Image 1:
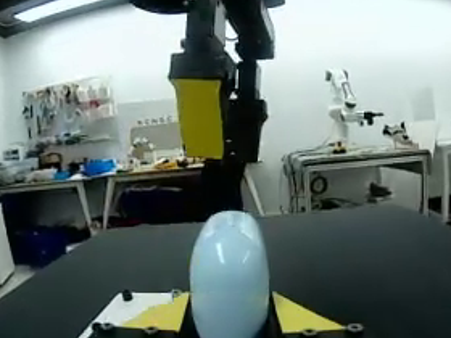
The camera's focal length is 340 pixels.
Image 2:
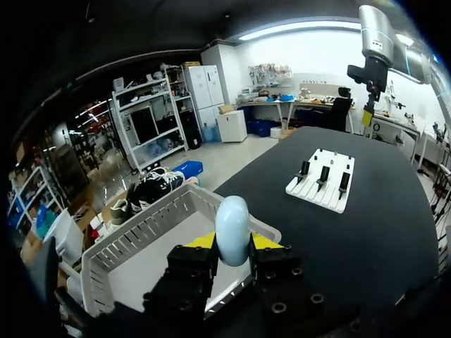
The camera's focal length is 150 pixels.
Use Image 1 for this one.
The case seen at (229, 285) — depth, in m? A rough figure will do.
0.1 m
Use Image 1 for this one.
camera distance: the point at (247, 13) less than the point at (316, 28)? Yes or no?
yes
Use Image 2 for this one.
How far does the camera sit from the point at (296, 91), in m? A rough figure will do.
2.7 m
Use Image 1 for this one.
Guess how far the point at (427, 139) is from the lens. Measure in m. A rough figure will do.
2.4 m
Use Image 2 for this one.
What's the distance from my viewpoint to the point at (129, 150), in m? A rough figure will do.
2.3 m
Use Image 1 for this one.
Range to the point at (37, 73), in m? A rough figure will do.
3.3 m
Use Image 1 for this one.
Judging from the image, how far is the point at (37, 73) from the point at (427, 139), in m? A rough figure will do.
3.9 m
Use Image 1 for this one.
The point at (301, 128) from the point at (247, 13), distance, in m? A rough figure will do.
2.9 m
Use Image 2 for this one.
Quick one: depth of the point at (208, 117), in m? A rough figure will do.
3.2 m
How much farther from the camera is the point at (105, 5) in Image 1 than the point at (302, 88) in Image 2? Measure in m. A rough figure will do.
0.7 m
